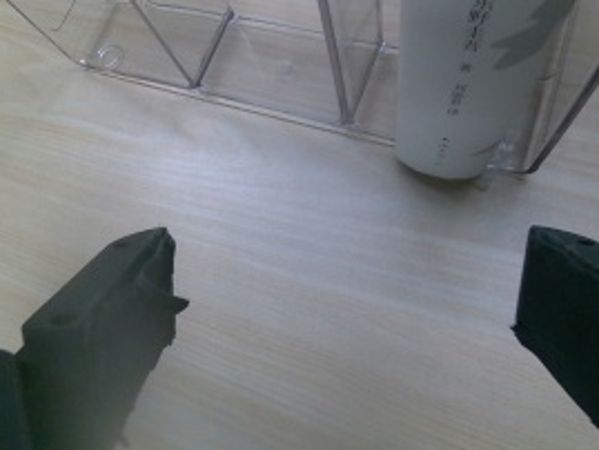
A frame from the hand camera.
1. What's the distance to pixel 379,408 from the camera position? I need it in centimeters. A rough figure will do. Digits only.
19
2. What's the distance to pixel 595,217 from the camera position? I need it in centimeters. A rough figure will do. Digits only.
19
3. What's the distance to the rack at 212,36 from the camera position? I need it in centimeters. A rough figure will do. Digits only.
25
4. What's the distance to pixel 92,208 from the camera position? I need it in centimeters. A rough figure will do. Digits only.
24
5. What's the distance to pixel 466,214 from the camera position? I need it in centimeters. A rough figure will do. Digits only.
20
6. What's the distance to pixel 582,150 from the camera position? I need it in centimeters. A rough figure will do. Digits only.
20
